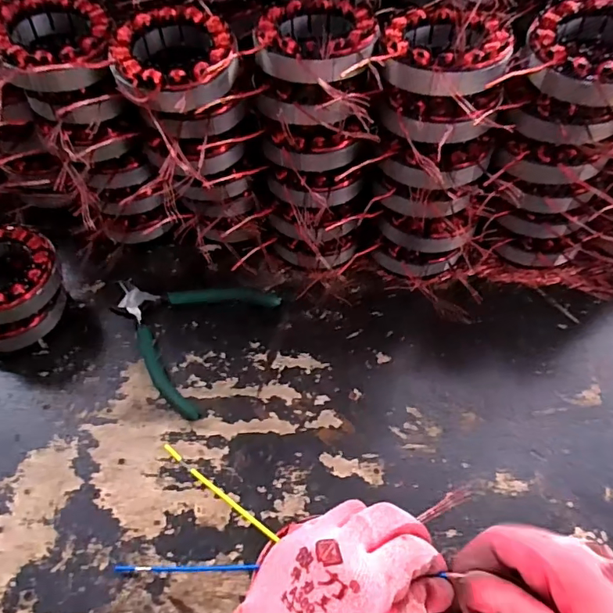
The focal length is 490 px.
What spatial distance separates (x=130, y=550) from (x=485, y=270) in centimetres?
37.1

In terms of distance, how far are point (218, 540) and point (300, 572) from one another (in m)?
0.102

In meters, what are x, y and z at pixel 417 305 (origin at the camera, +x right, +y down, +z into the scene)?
(0.099, -0.001, 0.442)

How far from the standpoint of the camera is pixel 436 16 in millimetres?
366

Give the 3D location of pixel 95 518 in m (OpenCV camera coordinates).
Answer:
(-0.146, 0.147, 0.330)

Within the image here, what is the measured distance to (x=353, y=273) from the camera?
0.464m

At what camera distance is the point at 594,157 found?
355mm

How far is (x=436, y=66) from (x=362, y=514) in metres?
0.276

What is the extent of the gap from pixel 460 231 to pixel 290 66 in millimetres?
179

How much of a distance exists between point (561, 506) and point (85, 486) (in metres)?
0.334

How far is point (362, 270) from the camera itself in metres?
0.470

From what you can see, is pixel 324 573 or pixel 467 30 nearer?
pixel 324 573

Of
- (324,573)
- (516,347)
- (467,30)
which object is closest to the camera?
(324,573)

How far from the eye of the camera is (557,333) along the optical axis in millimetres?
425

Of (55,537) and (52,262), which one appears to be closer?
(55,537)

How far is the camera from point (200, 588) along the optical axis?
30.6 cm

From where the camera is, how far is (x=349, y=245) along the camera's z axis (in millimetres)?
450

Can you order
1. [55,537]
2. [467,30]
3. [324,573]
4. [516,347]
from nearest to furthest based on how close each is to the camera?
[324,573] < [55,537] < [467,30] < [516,347]

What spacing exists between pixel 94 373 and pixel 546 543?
33.9cm

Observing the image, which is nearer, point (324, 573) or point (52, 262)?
point (324, 573)

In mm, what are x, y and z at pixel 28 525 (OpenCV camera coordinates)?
(-191, 151, 325)

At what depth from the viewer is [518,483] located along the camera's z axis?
0.349 metres

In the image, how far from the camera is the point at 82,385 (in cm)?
39.1
